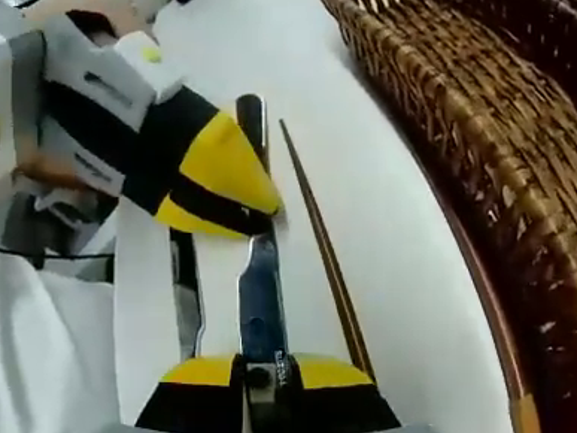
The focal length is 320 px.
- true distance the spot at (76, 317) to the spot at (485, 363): 332 mm.
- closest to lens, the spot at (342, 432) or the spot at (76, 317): The spot at (342, 432).
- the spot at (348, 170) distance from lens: 147 mm.
